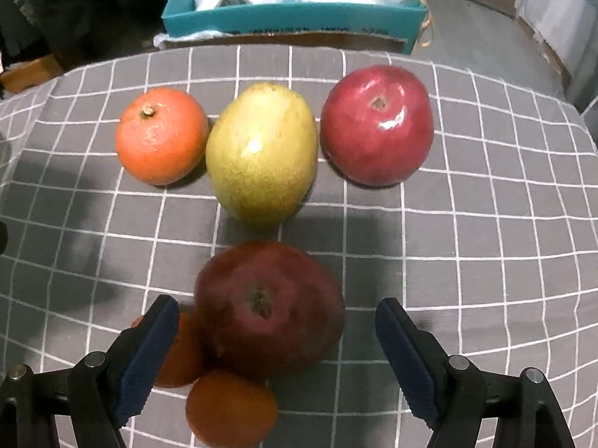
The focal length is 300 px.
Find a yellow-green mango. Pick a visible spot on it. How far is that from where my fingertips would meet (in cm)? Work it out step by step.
Where the fingertips would meet: pixel (278, 305), depth ≈ 12.9 cm
Yellow-green mango: pixel (263, 154), depth ≈ 13.7 cm
Ahead = object depth − fingertip depth = 13.7 − 12.9 = 0.8 cm
Right of the fingertips ≈ -0.7 cm
Down from the fingertips ≈ -6.9 cm
Distance = √(ahead² + right² + down²) = √(0.8² + (-0.7)² + (-6.9)²) = 7.0 cm
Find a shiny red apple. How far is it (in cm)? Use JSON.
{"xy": [377, 124], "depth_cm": 14.1}
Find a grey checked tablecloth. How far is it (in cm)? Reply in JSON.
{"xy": [504, 212], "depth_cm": 17.4}
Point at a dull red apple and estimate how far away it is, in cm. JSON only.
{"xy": [271, 308], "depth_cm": 11.1}
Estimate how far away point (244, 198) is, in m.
0.147
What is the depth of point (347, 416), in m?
0.140
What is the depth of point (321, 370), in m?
0.153
